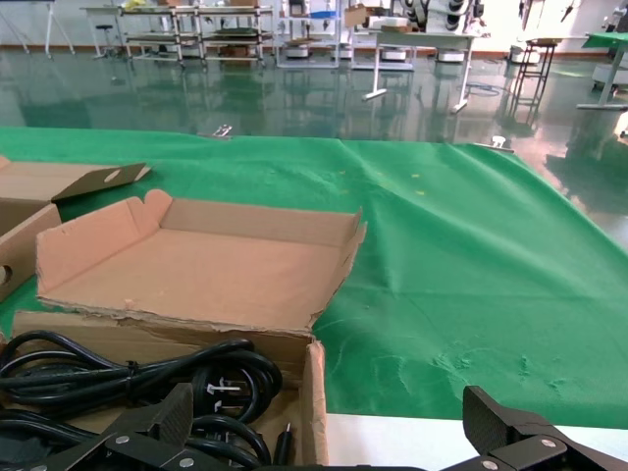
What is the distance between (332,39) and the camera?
15.540 ft

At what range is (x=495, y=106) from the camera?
3.408 metres

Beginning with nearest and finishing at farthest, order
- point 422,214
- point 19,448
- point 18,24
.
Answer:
point 19,448 → point 422,214 → point 18,24

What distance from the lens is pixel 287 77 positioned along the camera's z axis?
437.2 cm

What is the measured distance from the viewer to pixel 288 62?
190.92 inches

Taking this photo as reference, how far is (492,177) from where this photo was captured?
22.43 inches

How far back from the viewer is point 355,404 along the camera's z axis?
0.839 feet

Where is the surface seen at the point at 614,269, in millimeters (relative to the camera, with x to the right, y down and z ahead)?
(300, 32, 382)

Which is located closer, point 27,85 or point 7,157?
point 7,157

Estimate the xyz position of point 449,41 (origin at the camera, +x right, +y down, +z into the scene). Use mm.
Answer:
(980, -1431, 2791)

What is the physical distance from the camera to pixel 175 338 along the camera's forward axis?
0.273 meters

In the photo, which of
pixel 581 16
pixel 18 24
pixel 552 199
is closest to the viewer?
pixel 552 199

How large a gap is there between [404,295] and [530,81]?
4587 millimetres

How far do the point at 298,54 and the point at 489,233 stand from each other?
5.007 metres

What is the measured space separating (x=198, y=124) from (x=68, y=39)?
3.513m

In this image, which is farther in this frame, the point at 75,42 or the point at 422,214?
the point at 75,42

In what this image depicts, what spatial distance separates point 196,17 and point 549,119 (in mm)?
4184

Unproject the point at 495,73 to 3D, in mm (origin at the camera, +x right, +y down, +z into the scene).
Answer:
(2016, -1847, 4292)

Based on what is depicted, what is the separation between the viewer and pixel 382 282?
1.206ft

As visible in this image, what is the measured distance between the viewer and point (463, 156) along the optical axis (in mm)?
641

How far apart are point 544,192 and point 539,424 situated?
0.498 meters

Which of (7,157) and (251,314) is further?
(7,157)

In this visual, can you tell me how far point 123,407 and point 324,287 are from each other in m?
0.167
